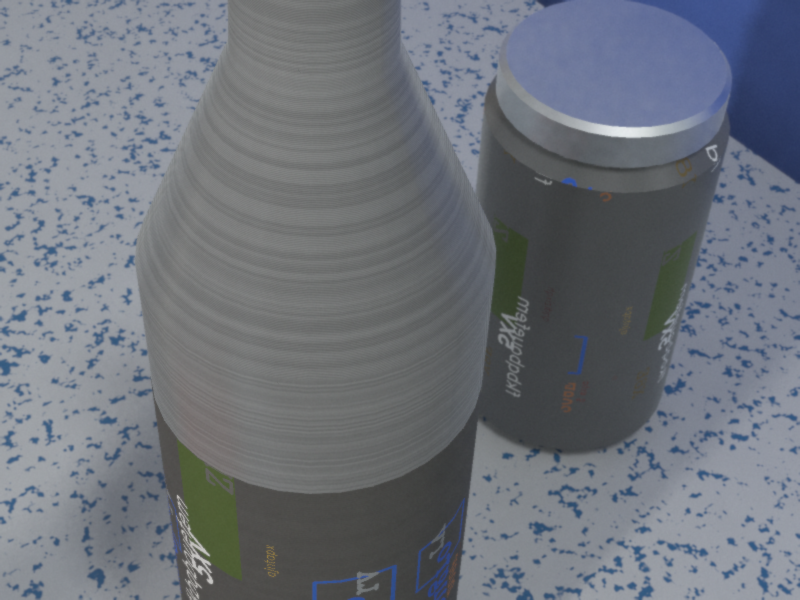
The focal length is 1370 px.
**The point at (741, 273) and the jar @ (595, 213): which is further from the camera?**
The point at (741, 273)

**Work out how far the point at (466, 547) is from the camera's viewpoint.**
~46.0 centimetres

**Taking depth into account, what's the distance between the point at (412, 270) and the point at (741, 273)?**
~32.8 centimetres

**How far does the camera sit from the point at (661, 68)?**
~41.0 centimetres

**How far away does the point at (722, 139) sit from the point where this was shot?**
~41.6 centimetres

